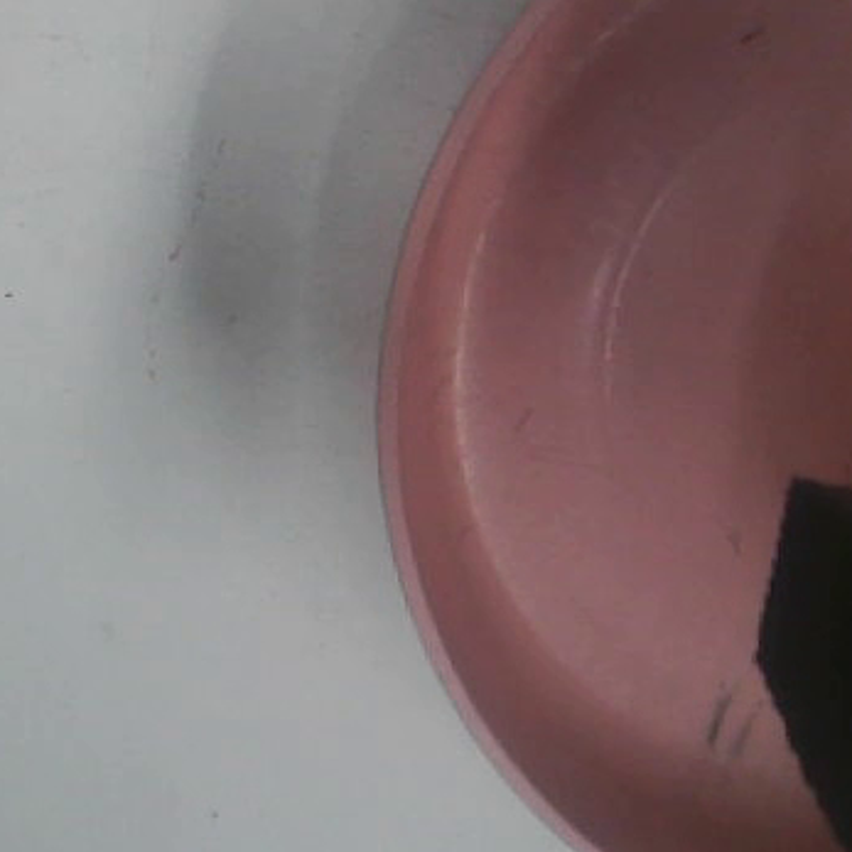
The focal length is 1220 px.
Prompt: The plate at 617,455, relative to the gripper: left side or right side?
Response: right

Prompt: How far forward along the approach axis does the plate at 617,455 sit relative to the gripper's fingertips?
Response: 3.9 in

